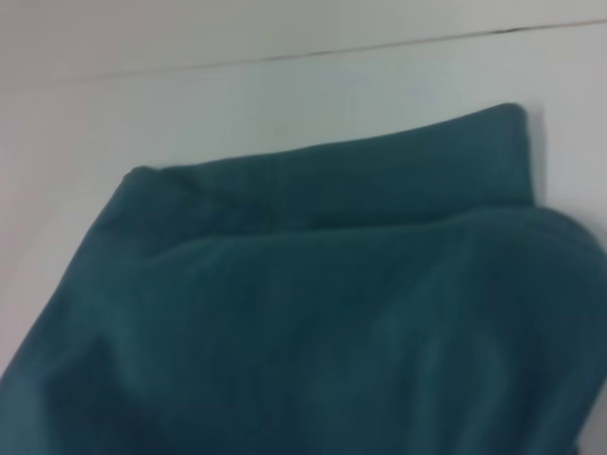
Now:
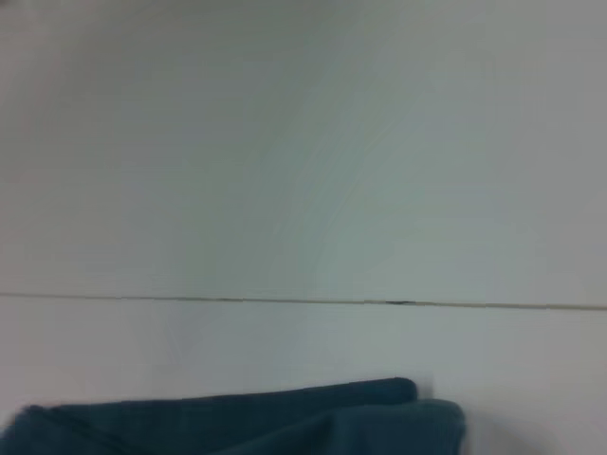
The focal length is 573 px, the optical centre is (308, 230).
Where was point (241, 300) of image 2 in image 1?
[324, 53]
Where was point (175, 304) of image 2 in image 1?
[257, 66]
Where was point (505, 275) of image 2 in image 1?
out of view
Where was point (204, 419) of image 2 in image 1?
[299, 168]
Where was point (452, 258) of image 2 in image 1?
out of view
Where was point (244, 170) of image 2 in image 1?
out of view
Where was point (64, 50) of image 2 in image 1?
out of view
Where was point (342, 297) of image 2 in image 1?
[434, 35]
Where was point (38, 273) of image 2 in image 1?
[120, 52]
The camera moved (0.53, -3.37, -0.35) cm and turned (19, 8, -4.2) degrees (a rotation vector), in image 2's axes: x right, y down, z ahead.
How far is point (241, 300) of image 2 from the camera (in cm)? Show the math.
Same point in image 1: (324, 53)
Lens distortion: small
With the camera's turn undone = (324, 53) rotated by (-19, -8, 4.2) degrees = (250, 247)
Shift in y = 247 - 300 = -53 px
Pixels from centre = 247 - 230 = 17 px
Depth = (focal length × move down - pixels from centre × move ahead) / shift = (573 × (-3.37) - 17 × (-0.35)) / (-53) = (-1931.01 - (-5.95)) / (-53) = -1925.06 / (-53) = 36.3 cm
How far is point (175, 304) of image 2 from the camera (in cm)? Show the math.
Same point in image 1: (257, 66)
Lens distortion: small
With the camera's turn undone = (257, 66) rotated by (-19, -8, 4.2) degrees = (183, 253)
Shift in y = 253 - 304 = -51 px
Pixels from centre = 253 - 230 = 23 px
Depth = (focal length × move down - pixels from centre × move ahead) / shift = (573 × (-3.37) - 23 × (-0.35)) / (-51) = (-1931.01 - (-8.05)) / (-51) = -1922.96 / (-51) = 37.7 cm
